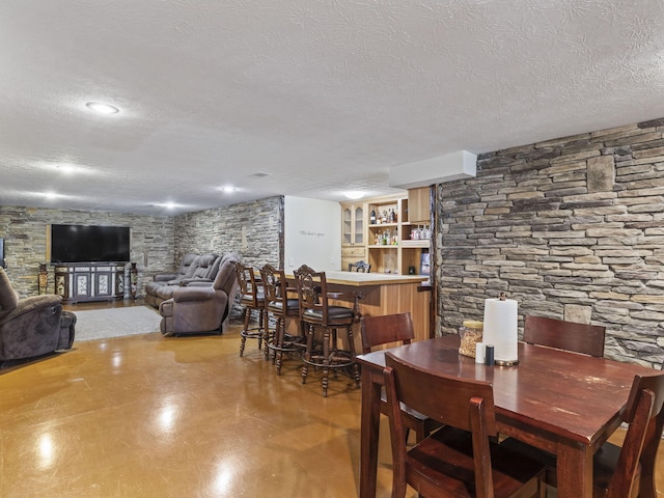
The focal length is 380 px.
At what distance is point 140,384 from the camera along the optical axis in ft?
11.5

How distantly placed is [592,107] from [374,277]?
232 cm

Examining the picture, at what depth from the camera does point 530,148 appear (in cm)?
323

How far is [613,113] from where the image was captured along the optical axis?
251 centimetres

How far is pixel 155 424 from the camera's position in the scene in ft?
8.83

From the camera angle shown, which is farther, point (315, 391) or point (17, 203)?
point (17, 203)

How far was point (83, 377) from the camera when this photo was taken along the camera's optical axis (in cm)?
368

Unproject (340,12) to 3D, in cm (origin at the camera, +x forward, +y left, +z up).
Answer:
(147, -3, 92)

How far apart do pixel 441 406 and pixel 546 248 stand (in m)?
2.51

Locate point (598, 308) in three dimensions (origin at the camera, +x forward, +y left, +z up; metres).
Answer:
(2.87, -2.03, -0.45)

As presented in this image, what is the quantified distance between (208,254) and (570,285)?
6.60 metres

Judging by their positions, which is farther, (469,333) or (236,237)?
(236,237)

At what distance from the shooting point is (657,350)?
8.56 feet

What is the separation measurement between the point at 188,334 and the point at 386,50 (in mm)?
5051

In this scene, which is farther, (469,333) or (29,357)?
(29,357)

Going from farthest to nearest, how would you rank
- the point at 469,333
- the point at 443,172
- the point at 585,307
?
1. the point at 443,172
2. the point at 585,307
3. the point at 469,333

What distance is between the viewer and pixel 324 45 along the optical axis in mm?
1701

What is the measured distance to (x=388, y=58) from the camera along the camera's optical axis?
5.98ft

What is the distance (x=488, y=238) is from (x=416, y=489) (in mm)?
2631

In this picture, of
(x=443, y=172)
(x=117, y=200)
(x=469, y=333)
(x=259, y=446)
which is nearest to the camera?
(x=469, y=333)

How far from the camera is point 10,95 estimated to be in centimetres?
225

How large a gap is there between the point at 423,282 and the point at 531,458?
2842 millimetres

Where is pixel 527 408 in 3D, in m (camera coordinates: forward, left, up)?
(1.25, -0.65, -0.53)
